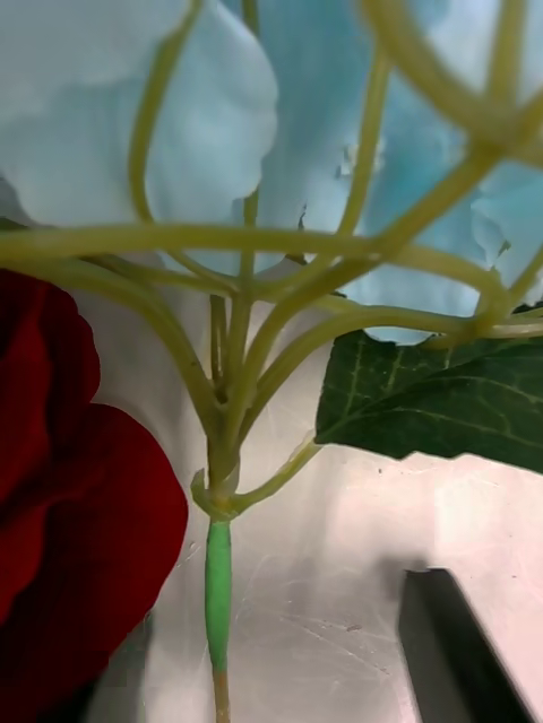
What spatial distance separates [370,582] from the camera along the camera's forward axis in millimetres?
104

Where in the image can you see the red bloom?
(68,543)

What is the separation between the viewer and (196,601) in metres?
0.10

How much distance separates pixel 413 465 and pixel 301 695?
2.62 inches

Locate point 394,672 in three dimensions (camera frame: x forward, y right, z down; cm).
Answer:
(10.9, 3.2, 7.7)

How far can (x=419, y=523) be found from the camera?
101mm

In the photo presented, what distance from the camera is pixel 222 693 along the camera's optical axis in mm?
109

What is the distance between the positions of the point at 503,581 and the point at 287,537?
5.2cm

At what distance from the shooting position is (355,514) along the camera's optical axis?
10.0cm

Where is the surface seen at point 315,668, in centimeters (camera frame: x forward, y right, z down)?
(10.9, 1.2, 7.6)

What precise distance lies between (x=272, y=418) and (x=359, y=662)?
0.07 meters

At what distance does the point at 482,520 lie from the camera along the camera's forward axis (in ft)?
0.33

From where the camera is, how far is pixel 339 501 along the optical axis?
0.325ft

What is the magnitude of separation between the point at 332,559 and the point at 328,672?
0.03 meters

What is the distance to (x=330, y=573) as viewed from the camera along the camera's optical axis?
103mm
